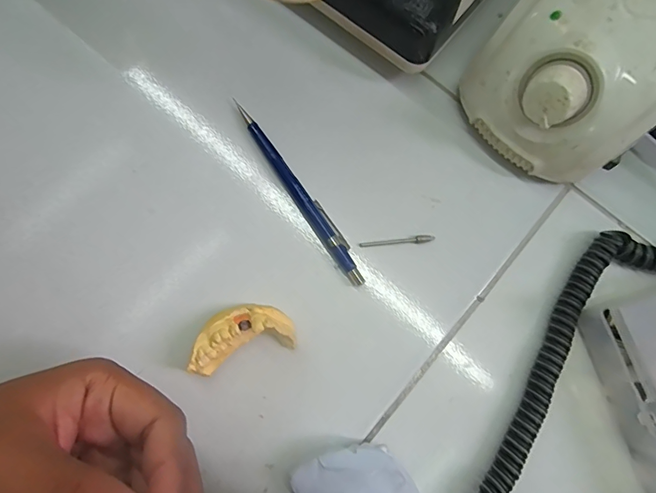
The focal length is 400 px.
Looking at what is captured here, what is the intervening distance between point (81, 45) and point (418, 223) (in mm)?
331

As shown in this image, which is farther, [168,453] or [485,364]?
[485,364]

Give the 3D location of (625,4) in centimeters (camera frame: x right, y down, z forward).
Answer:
(14.4, -11.7, 19.6)

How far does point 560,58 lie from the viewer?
205 mm

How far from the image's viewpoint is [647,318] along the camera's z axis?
21.7 centimetres

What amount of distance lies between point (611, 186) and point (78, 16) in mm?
425

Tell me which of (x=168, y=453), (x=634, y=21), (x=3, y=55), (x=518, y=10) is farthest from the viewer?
(x=3, y=55)

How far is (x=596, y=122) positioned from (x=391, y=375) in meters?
0.174

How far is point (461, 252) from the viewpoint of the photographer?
0.818 feet

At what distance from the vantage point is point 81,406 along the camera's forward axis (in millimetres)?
164

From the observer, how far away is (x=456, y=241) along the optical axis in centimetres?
25.1

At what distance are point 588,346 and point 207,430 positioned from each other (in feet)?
0.730

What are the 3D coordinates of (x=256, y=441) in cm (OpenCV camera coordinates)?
(-4.0, 10.8, 22.4)

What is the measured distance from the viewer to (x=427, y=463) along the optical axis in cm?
22.3

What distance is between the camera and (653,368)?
20.5cm

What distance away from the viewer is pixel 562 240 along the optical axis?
0.826 feet

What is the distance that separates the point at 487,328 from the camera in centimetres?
24.0

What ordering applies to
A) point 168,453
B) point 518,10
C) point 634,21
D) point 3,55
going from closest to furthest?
point 168,453
point 634,21
point 518,10
point 3,55

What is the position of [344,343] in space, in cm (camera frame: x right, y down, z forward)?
(1.0, 5.7, 23.7)

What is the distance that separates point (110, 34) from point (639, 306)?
0.440m

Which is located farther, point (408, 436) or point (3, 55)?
point (3, 55)

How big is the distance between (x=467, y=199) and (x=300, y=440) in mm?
174

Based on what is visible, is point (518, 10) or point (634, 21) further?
point (518, 10)
